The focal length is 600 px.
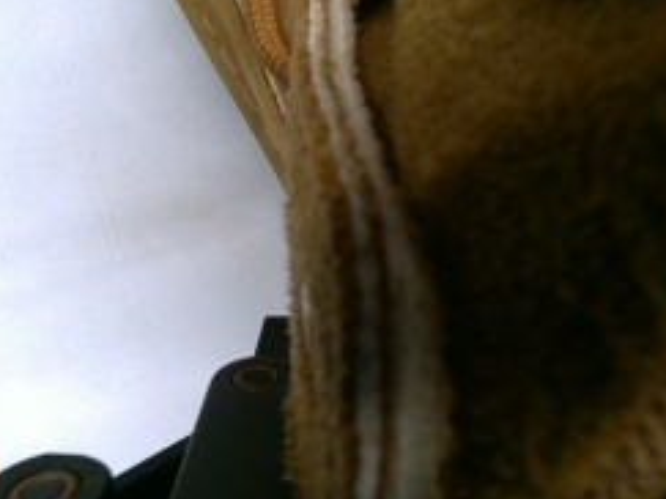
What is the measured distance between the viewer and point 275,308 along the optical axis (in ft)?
0.59

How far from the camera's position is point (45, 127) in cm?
17.6

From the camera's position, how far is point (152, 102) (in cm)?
17.4

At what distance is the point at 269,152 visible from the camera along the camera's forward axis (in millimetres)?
172

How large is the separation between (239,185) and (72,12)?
0.07m

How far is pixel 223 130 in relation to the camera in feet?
0.57

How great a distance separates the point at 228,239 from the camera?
0.18 meters

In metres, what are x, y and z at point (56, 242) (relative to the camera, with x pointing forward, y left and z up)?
(0.181, 0.083, 0.002)

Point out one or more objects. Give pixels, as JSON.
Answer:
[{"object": "padded collar", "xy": [541, 275]}]

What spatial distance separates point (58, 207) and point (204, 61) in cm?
6.1

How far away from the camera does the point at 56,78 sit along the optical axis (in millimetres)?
174

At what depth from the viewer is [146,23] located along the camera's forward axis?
0.563 feet

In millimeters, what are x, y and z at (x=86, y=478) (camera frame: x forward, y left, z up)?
(74, 31, -29)

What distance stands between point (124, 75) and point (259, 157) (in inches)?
1.76

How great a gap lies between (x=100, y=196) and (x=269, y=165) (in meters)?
0.05
